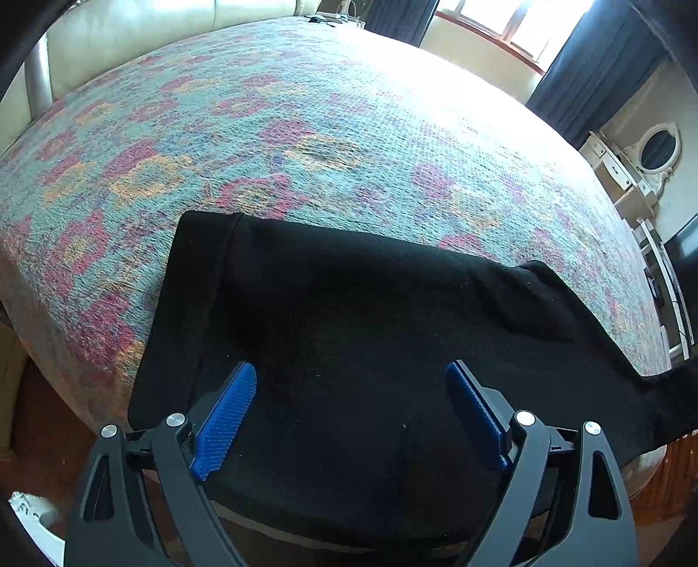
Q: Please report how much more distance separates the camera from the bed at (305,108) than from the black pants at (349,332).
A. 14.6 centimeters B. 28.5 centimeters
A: A
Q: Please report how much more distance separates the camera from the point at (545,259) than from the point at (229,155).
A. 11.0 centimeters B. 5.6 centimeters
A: B
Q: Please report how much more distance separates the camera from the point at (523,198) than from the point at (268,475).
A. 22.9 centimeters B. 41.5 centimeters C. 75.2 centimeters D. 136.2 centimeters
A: A
